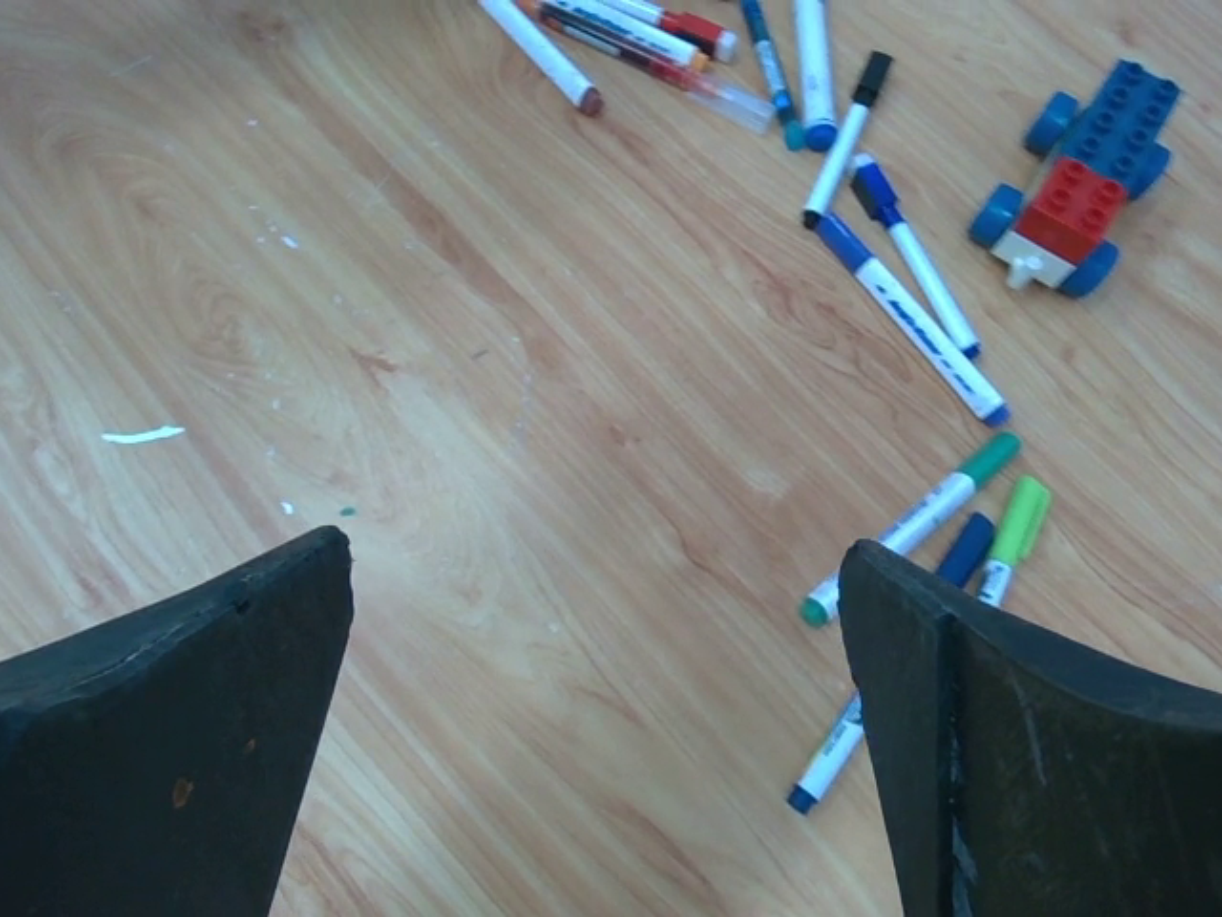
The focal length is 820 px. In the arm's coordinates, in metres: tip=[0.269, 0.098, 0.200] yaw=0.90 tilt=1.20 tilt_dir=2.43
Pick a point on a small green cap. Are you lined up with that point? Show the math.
Small green cap: at (1001, 447)
Going straight down, the gripper lands at: (576, 648)
Offset right in the picture ≈ 0.180 m
Offset up in the picture ≈ 0.083 m
Picture right, in the arm's axes = (cos(yaw), sin(yaw)) = (cos(0.90), sin(0.90)) = (0.622, 0.783)
Picture up, in the arm's axes = (-sin(yaw), cos(yaw)) = (-0.783, 0.622)
Move = offset right * picture right + offset up * picture up = 0.180 * (0.622, 0.783) + 0.083 * (-0.783, 0.622) = (0.047, 0.193) m
Target = tip + move = (0.269, 0.098) + (0.047, 0.193) = (0.316, 0.291) m
Length of the move = sqrt(0.047^2 + 0.193^2) = 0.199 m
Lined up (within 0.02 m)? 0.199 >= 0.02, so no
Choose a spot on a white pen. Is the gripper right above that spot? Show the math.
White pen: at (873, 190)
Going straight down, the gripper lands at: (576, 648)
Offset right in the picture ≈ 0.136 m
Offset up in the picture ≈ 0.207 m
Picture right, in the arm's axes = (cos(yaw), sin(yaw)) = (cos(0.90), sin(0.90)) = (0.622, 0.783)
Picture up, in the arm's axes = (-sin(yaw), cos(yaw)) = (-0.783, 0.622)
Move = offset right * picture right + offset up * picture up = 0.136 * (0.622, 0.783) + 0.207 * (-0.783, 0.622) = (-0.077, 0.235) m
Target = tip + move = (0.269, 0.098) + (-0.077, 0.235) = (0.192, 0.333) m
Length of the move = sqrt((-0.077)^2 + 0.235^2) = 0.247 m
Lined up (within 0.02 m)? 0.247 >= 0.02, so no
